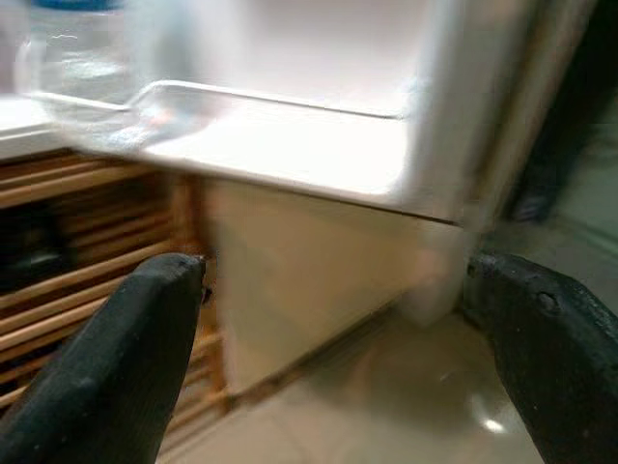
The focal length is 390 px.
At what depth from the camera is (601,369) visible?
6.1cm

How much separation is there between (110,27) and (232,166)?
142 millimetres

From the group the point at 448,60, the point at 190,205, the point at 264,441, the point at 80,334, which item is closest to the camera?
the point at 80,334

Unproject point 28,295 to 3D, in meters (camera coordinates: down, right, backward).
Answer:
(0.090, -0.359, -0.498)

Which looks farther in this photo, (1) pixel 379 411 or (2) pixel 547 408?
(1) pixel 379 411

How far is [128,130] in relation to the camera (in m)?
0.305

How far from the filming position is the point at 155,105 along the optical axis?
30.9 centimetres

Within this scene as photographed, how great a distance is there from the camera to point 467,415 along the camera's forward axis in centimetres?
84.5

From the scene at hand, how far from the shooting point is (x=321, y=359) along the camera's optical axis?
3.045 ft

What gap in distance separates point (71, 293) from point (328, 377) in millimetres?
576

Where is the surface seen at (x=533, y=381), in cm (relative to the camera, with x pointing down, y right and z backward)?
(3.0, 4.4, -7.6)

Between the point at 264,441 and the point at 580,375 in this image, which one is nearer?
the point at 580,375

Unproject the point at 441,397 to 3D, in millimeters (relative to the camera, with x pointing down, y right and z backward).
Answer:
(383, 293, -866)

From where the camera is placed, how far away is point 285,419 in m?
0.830

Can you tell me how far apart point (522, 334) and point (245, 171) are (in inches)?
9.31

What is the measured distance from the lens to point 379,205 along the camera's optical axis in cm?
29.1

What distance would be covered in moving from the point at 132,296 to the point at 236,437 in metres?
0.856

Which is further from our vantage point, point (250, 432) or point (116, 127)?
point (250, 432)

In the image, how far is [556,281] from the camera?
7.5 cm

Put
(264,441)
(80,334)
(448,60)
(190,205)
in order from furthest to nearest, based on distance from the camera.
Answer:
(264,441)
(190,205)
(448,60)
(80,334)

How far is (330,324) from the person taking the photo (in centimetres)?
88.2

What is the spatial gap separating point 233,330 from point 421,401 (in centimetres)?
46.7

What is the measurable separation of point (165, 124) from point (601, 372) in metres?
0.305
